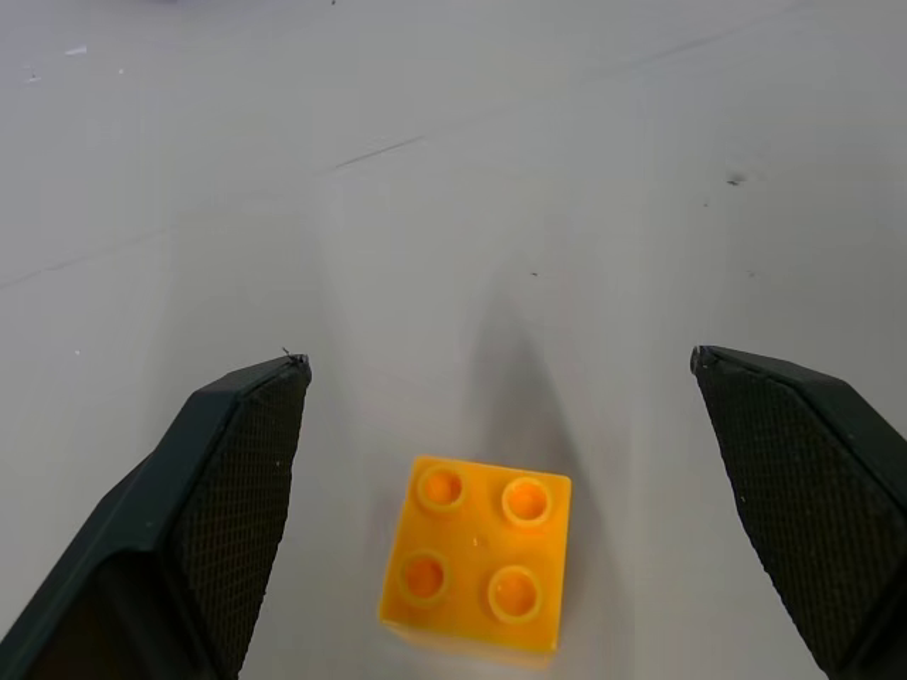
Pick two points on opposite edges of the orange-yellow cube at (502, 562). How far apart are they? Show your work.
Real size ~ 3.4 cm
Edges: (393, 543), (563, 573)
Size in pixels = sqrt((563 - 393)**2 + (573 - 543)**2) = 173 px
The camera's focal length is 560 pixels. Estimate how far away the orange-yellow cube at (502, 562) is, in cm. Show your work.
Depth = focal length * real size / size in pixels = 560 * 3.4 / 173 = 11.0 cm
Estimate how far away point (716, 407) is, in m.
0.094
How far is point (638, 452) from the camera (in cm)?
14.9
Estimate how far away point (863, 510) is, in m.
0.061
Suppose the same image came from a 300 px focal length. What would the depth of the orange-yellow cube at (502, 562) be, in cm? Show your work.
Depth = focal length * real size / size in pixels = 300 * 3.4 / 173 = 5.9 cm
